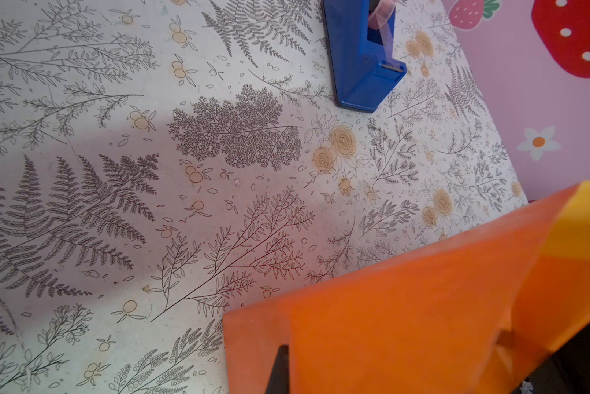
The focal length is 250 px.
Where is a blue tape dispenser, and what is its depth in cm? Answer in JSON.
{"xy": [359, 7], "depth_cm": 27.2}
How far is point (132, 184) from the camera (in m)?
0.201
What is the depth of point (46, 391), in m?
0.158
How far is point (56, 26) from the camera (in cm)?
19.9
